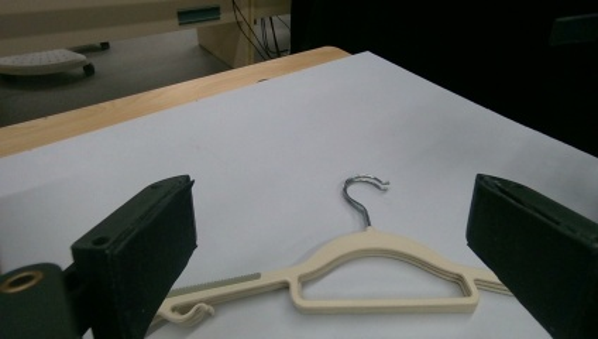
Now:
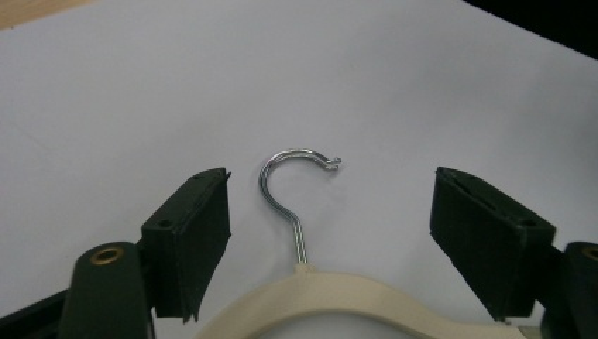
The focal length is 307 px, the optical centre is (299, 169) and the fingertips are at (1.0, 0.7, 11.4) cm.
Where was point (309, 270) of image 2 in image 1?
[374, 230]
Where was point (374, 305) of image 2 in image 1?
[411, 252]
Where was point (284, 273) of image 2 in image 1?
[358, 233]
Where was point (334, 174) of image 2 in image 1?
[385, 192]
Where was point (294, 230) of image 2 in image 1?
[363, 215]
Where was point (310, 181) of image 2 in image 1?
[371, 193]
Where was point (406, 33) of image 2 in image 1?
[430, 117]
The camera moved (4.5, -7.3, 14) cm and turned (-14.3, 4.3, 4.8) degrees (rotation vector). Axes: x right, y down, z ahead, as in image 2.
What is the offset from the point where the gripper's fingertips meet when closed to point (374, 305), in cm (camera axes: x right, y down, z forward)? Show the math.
Match in image 1: (411, 252)
Lens distortion: small
Corrected for the turn = (411, 252) rotated by (14.3, -4.3, -4.8) degrees = (386, 164)
Parallax in y = 164 - 305 = -141 px
Pixels from centre = 164 - 169 = -5 px
Depth = (focal length * move down - pixels from centre * move ahead) / parallax = (307 * (-7.3) - (-5) * 14) / (-141) = (-2241.1 - (-70)) / (-141) = -2171.1 / (-141) = 15.4 cm
Right of the camera = (x - centre x) * depth / focal length = (374 - 299) * 15.4 / 307 = 3.8 cm
Down from the camera = (y - centre y) * depth / focal length = (305 - 169) * 15.4 / 307 = 6.8 cm
Offset = (right, down, depth) - fingertips = (3.8, 6.8, 15.4) - (1.0, 0.7, 11.4) = (2.8, 6.1, 4.0) cm
Between the fingers? no
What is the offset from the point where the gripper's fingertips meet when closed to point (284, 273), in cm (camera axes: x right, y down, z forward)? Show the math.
Match in image 1: (358, 233)
Lens distortion: small
Corrected for the turn = (358, 233) rotated by (14.3, -4.3, -4.8) degrees = (335, 151)
Parallax in y = 151 - 273 = -122 px
Pixels from centre = 151 - 169 = -18 px
Depth = (focal length * move down - pixels from centre * move ahead) / parallax = (307 * (-7.3) - (-18) * 14) / (-122) = (-2241.1 - (-252)) / (-122) = -1989.1 / (-122) = 16.3 cm
Right of the camera = (x - centre x) * depth / focal length = (284 - 299) * 16.3 / 307 = -0.8 cm
Down from the camera = (y - centre y) * depth / focal length = (273 - 169) * 16.3 / 307 = 5.5 cm
Offset = (right, down, depth) - fingertips = (-0.8, 5.5, 16.3) - (1.0, 0.7, 11.4) = (-1.8, 4.8, 4.9) cm
Between the fingers? no
